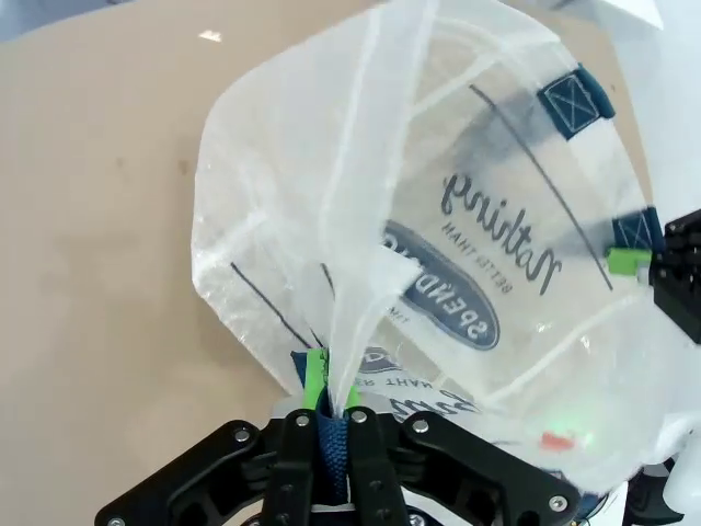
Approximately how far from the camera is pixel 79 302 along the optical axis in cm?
28.5

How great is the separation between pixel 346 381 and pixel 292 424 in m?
0.023

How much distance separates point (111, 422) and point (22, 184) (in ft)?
0.761

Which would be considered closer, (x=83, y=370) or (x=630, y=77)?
(x=83, y=370)

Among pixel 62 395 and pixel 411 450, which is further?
pixel 62 395

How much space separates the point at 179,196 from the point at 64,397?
213mm

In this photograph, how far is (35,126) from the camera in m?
0.254

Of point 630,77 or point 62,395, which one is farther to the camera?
point 630,77

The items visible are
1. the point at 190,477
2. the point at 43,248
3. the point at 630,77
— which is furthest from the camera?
the point at 630,77

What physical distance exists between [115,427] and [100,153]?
0.811 ft

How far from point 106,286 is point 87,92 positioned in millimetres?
183

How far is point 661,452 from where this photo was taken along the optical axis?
0.565 metres

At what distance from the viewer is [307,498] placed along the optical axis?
7.5 centimetres

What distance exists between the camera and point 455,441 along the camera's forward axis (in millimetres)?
98

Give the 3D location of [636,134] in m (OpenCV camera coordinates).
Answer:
(0.544, -0.291, 0.599)

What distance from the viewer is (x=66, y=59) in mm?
258

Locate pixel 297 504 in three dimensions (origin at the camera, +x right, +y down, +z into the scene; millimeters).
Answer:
(-13, 46, 72)

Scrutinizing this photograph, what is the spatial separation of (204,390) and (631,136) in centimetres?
80.0

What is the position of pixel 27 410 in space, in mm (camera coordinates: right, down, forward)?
(-304, 117, 259)

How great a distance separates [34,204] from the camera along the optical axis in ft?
0.858

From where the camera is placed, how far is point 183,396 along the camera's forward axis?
327 millimetres

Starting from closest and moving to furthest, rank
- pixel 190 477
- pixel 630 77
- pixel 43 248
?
pixel 190 477, pixel 43 248, pixel 630 77

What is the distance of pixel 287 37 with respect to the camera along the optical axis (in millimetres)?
350
